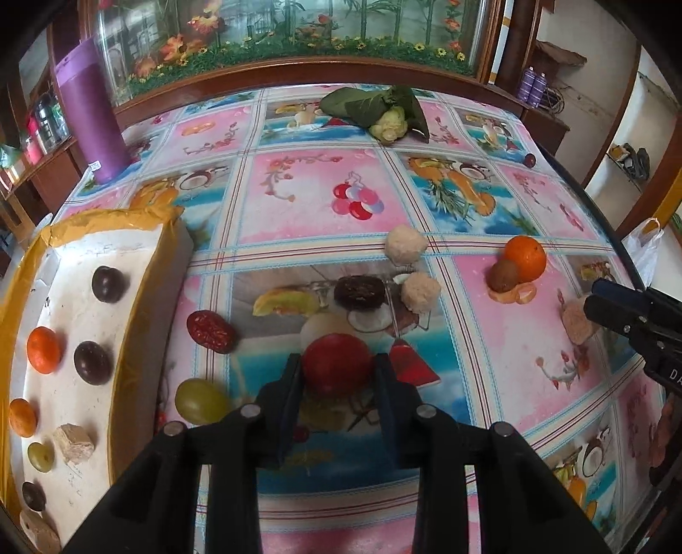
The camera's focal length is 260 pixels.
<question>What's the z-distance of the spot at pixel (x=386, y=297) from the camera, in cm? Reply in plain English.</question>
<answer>Seen from the camera, the spot at pixel (x=386, y=297) lies at a depth of 14.9cm.</answer>
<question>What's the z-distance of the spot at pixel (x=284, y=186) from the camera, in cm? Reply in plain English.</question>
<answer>Seen from the camera, the spot at pixel (x=284, y=186) lies at a depth of 20.1cm.</answer>
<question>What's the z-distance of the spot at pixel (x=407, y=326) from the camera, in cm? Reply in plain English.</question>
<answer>Seen from the camera, the spot at pixel (x=407, y=326) lies at a depth of 14.1cm.</answer>
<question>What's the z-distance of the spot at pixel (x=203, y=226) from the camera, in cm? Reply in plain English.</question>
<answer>Seen from the camera, the spot at pixel (x=203, y=226) lies at a depth of 17.6cm.</answer>
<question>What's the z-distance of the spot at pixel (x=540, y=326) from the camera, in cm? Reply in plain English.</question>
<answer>Seen from the camera, the spot at pixel (x=540, y=326) lies at a depth of 14.3cm.</answer>
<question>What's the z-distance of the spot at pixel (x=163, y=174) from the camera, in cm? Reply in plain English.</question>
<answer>Seen from the camera, the spot at pixel (x=163, y=174) lies at a depth of 22.1cm.</answer>
